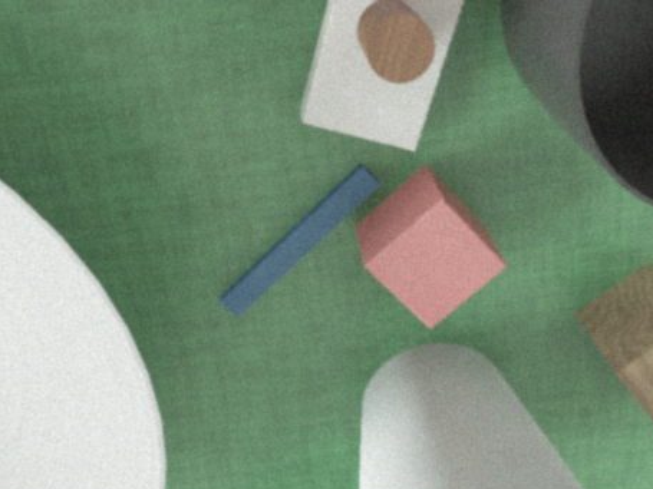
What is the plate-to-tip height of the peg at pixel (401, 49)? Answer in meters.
0.030

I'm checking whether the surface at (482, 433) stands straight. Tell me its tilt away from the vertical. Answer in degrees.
7

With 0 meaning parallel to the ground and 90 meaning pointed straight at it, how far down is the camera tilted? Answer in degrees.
65

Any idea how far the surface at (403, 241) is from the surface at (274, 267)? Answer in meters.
0.058

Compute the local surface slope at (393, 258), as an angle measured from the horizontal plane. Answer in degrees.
0

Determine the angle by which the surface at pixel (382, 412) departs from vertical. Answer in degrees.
7

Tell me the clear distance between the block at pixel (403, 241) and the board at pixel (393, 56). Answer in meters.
0.013

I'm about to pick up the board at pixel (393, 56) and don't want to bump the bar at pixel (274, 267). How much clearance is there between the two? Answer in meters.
0.014

